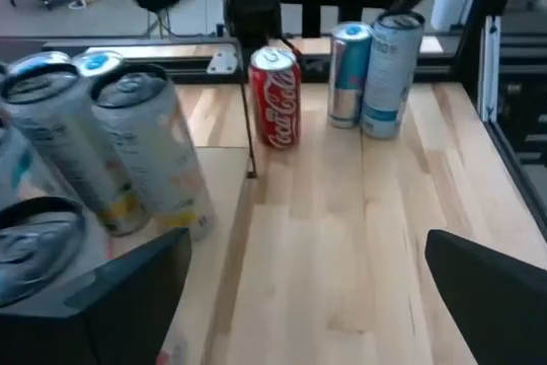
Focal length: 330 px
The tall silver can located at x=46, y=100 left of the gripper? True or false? True.
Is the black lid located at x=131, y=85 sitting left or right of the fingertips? Left.
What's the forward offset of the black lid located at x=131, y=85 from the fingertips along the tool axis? 13.8 cm.
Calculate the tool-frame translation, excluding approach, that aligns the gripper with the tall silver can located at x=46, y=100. Left: 17.0 cm, then up: 3.4 cm.
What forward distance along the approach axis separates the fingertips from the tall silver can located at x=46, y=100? 13.1 cm.
